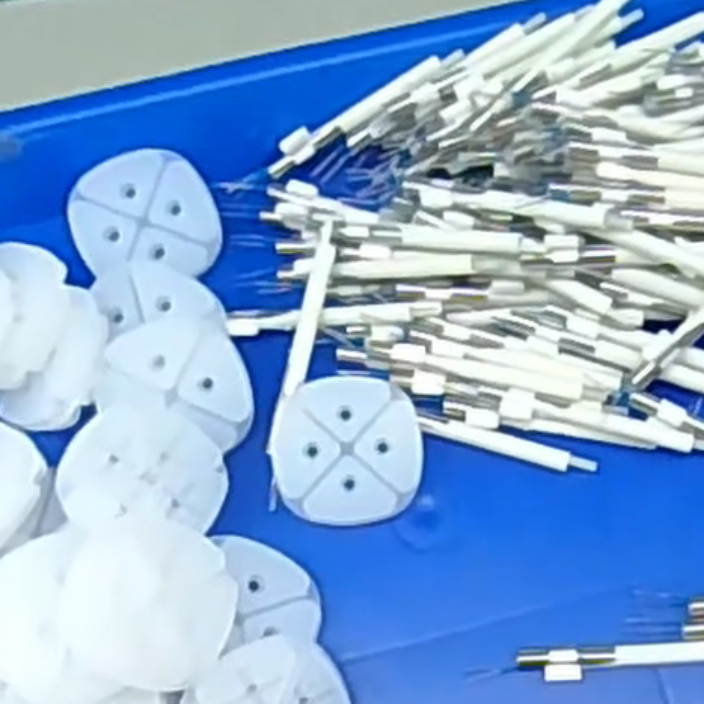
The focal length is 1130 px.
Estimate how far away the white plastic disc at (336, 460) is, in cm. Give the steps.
Edges: (268, 451), (424, 451)
Physical size ≈ 3.8 cm
Apparent size = 424 − 268 = 156 px
Depth = focal length × physical size / apparent size = 1130 × 3.8 / 156 = 27.5 cm
